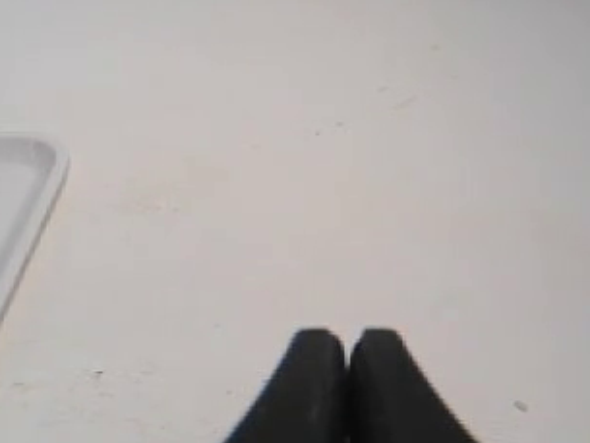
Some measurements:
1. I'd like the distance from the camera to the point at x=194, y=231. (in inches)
18
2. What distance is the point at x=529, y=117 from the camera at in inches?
21
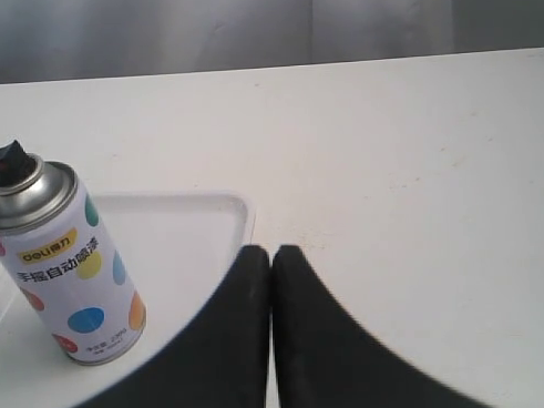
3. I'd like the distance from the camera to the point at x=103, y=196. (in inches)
19
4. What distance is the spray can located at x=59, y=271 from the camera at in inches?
12
